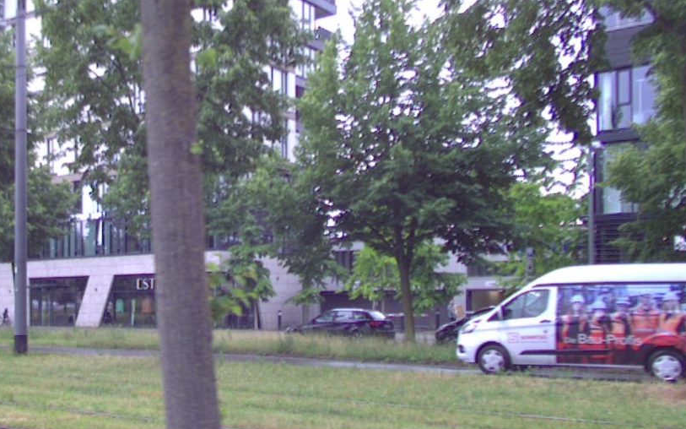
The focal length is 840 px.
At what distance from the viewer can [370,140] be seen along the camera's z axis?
26.2m

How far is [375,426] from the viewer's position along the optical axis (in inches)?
351

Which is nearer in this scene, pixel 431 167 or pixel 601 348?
pixel 601 348

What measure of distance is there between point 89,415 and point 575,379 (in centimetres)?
827

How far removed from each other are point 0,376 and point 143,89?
1323 centimetres

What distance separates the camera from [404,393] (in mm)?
12999

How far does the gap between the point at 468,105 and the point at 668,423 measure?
1868 cm

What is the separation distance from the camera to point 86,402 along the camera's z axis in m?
10.8

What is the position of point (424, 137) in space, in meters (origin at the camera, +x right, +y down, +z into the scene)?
(2.18, -2.11, 25.42)

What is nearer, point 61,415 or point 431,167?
point 61,415

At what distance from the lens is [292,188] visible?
27.2 metres

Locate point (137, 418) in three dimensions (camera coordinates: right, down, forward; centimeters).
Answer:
(-228, 223, 915)

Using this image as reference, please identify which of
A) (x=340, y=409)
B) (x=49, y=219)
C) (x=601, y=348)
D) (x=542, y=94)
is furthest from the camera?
(x=49, y=219)

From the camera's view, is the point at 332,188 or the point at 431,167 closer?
the point at 431,167

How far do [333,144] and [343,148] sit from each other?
327cm

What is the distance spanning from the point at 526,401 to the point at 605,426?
2.71 meters

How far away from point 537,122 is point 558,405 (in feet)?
17.2

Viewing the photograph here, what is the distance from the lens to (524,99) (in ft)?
48.7

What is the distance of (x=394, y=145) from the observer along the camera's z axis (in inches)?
1079

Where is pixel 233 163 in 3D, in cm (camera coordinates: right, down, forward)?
(-223, -102, 1720)

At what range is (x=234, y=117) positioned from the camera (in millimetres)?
17230

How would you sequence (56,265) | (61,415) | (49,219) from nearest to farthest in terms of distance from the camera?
(61,415)
(49,219)
(56,265)

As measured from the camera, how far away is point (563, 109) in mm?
15073
